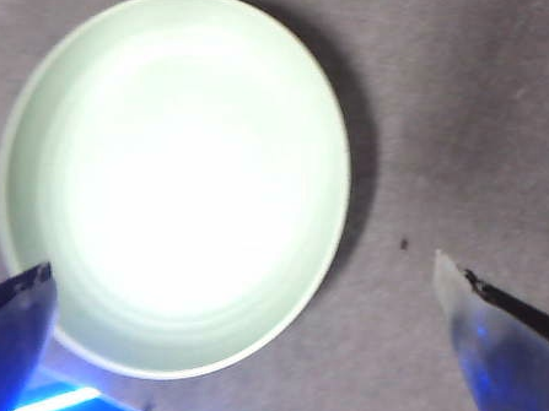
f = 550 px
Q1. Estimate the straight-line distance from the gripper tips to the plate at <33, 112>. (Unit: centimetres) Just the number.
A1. 22.8

